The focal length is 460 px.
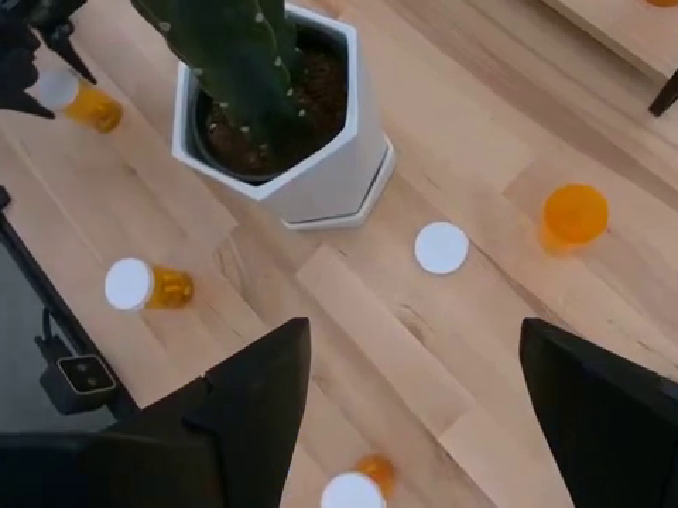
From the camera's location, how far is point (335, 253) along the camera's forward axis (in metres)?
0.42

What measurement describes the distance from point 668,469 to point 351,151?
0.26 metres

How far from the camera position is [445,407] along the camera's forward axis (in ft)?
1.21

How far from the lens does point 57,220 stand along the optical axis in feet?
1.73

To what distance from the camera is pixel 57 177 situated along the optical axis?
53.7 centimetres

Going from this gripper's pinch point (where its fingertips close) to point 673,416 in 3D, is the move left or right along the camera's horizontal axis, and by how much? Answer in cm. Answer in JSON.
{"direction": "right", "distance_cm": 2.5}

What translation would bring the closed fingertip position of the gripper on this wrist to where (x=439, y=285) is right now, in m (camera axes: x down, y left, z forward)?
(0.008, -0.067, 0.277)

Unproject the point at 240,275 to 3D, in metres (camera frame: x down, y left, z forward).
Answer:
(0.021, 0.093, 0.446)

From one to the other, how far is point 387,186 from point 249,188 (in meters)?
0.16

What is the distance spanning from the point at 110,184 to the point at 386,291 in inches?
12.87

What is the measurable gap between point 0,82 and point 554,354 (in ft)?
1.43

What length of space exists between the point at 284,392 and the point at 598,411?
55 millimetres

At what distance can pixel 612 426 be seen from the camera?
0.223 ft

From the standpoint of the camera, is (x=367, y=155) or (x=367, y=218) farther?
(x=367, y=218)

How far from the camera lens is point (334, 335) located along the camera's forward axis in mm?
408

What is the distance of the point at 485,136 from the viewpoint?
15.47 inches

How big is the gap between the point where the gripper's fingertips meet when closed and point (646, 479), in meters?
0.05

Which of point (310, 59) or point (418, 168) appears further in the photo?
point (418, 168)

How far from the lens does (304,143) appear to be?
11.86 inches

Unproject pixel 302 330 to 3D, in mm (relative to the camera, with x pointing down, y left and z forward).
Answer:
(16, 7, 98)

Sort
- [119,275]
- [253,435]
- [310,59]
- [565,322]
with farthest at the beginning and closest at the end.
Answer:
[119,275] > [565,322] > [310,59] > [253,435]

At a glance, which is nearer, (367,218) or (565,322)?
(565,322)

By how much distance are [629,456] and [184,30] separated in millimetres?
209

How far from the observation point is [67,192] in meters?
0.53

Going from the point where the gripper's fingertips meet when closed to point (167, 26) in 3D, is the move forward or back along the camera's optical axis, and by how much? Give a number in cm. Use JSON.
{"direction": "forward", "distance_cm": 8.5}

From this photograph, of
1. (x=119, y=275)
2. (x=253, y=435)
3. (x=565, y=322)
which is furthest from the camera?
(x=119, y=275)

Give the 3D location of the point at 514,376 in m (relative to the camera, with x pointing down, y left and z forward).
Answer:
(0.098, -0.142, 0.355)
